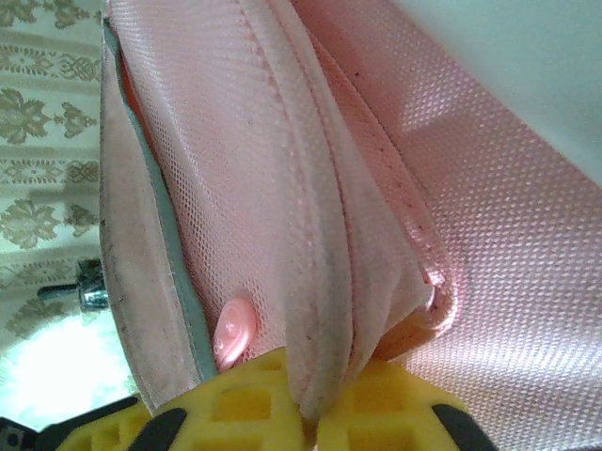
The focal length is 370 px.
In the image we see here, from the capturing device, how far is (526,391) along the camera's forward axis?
8.1 centimetres

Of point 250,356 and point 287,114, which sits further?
point 250,356

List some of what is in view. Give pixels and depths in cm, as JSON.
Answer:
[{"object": "student bag", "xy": [310, 236], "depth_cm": 6.8}, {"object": "pink snap button", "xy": [233, 331], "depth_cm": 10.4}]

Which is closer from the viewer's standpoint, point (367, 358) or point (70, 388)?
point (367, 358)

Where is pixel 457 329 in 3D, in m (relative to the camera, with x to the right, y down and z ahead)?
(0.035, 0.024, 0.084)

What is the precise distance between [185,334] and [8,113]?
50.9cm

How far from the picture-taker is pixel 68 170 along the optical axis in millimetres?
510

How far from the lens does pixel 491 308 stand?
81 mm

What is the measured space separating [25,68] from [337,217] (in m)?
0.573

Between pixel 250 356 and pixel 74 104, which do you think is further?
pixel 74 104

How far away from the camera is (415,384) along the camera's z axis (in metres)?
0.070

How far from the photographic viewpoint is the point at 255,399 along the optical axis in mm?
68

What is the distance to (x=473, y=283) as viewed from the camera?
0.082 meters

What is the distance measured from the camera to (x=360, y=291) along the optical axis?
0.227 feet

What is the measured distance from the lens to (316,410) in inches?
2.41

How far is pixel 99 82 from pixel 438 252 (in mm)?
576

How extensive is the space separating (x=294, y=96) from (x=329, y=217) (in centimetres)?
2.7

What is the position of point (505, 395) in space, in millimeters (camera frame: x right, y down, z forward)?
(46, 39, 83)
